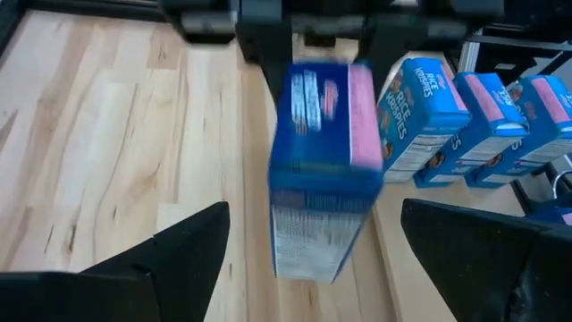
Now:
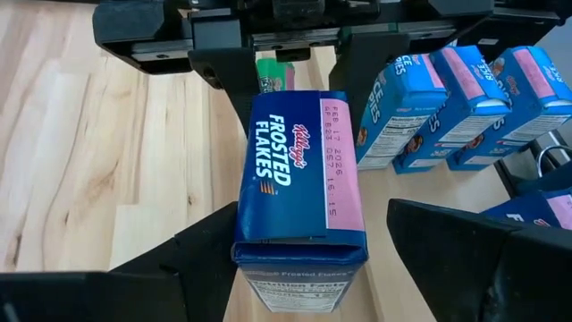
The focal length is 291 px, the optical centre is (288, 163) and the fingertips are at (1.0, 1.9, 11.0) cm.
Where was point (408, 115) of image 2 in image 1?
[433, 134]
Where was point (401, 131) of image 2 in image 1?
[426, 147]
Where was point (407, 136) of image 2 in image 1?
[430, 152]
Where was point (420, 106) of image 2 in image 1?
[444, 126]
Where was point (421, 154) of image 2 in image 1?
[442, 169]
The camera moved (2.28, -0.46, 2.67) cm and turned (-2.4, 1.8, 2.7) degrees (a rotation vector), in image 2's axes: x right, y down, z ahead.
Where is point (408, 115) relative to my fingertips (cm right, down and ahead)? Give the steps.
Same point in image 1: (433, 134)
Lens distortion: small
Corrected for the turn = (433, 134) rotated by (2.4, -1.8, -2.7) degrees = (421, 116)
Shift in x = 421 − 408 = 13 px
Pixels from centre = 421 − 288 = 133 px
Depth = (focal length × move right − pixels from centre × move ahead) / shift = (291 × 2.28 − 133 × 2.67) / 13 = (663.48 − 355.11) / 13 = 308.37 / 13 = 23.7 cm
Right of the camera = (x − centre x) × depth / focal length = (408 − 288) × 23.7 / 291 = 9.8 cm
Down from the camera = (y − centre y) × depth / focal length = (115 − 163) × 23.7 / 291 = -3.9 cm
Offset = (right, down, depth) − fingertips = (9.8, -3.9, 23.7) − (1.0, 1.9, 11.0) = (8.8, -5.8, 12.7) cm
Between the fingers? no
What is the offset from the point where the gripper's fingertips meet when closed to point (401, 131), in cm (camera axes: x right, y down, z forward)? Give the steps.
Same point in image 1: (426, 147)
Lens distortion: small
Corrected for the turn = (426, 147) rotated by (2.4, -1.8, -2.7) degrees = (414, 129)
Shift in x = 414 − 401 = 13 px
Pixels from centre = 414 − 288 = 126 px
Depth = (focal length × move right − pixels from centre × move ahead) / shift = (291 × 2.28 − 126 × 2.67) / 13 = (663.48 − 336.42) / 13 = 327.06 / 13 = 25.2 cm
Right of the camera = (x − centre x) × depth / focal length = (401 − 288) × 25.2 / 291 = 9.8 cm
Down from the camera = (y − centre y) × depth / focal length = (131 − 163) × 25.2 / 291 = -2.8 cm
Offset = (right, down, depth) − fingertips = (9.8, -2.8, 25.2) − (1.0, 1.9, 11.0) = (8.8, -4.7, 14.2) cm
Between the fingers? no
